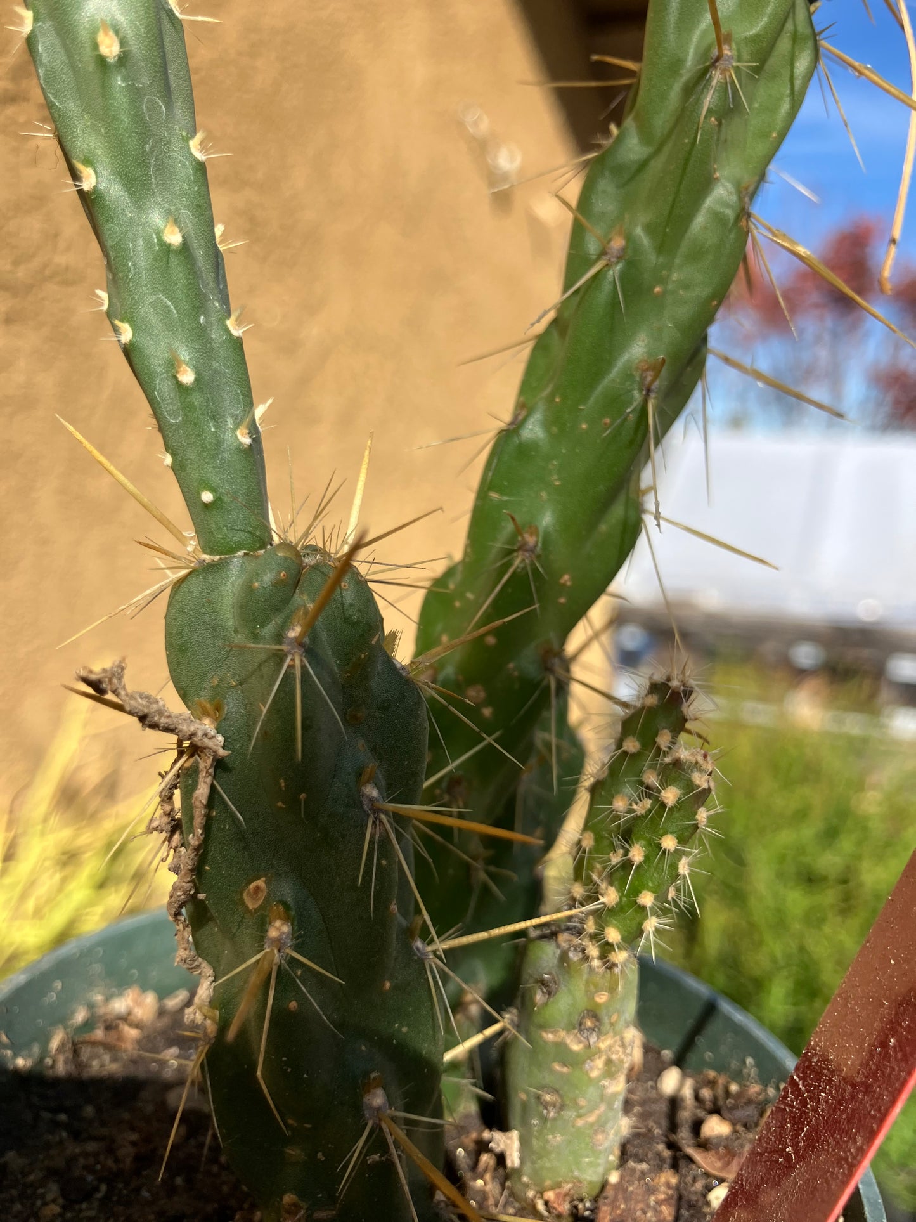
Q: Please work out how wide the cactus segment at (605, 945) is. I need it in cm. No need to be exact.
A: Around 2 cm.
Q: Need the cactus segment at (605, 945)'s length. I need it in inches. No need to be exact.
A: Around 4 in.
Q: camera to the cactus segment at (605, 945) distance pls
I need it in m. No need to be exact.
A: Around 0.24 m.
